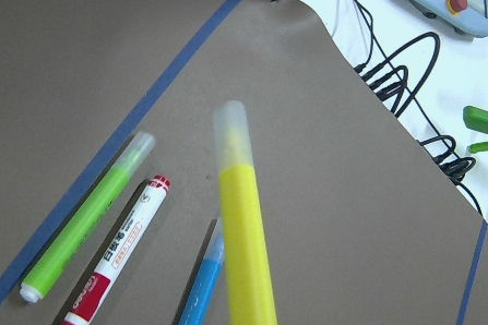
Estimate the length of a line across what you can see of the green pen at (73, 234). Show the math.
Actual size ≈ 13.5 cm
Endpoints: (25, 299), (149, 134)
Size in pixels = √((149 − 25)² + (299 − 134)²) = 206 px
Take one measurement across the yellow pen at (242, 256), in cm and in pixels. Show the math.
Actual size ≈ 1.4 cm
Endpoints: (225, 258), (266, 254)
Size in pixels = √((266 − 225)² + (258 − 254)²) = 41 px
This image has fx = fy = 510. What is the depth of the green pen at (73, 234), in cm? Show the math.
Depth = focal length × actual size / size in pixels = 510 × 13.5 / 206 = 33.4 cm
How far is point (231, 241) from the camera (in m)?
0.171
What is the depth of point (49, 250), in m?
0.311
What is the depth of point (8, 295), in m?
0.299
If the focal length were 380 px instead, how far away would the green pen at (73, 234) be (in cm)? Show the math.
Depth = focal length × actual size / size in pixels = 380 × 13.5 / 206 = 24.9 cm
